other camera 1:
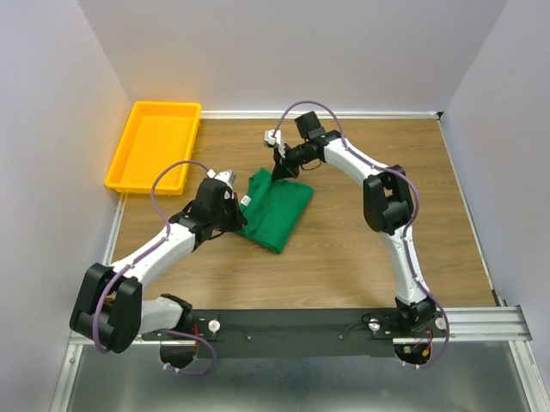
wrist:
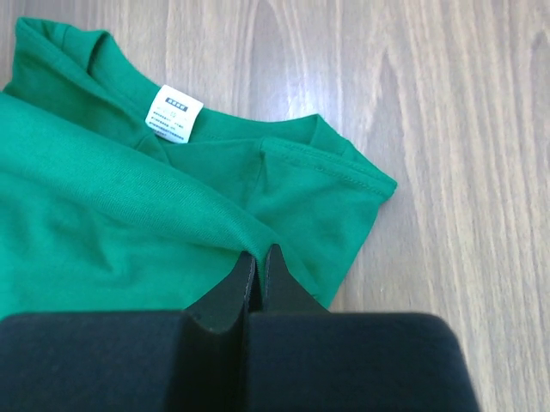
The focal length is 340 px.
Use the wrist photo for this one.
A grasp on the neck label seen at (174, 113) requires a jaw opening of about 3 cm.
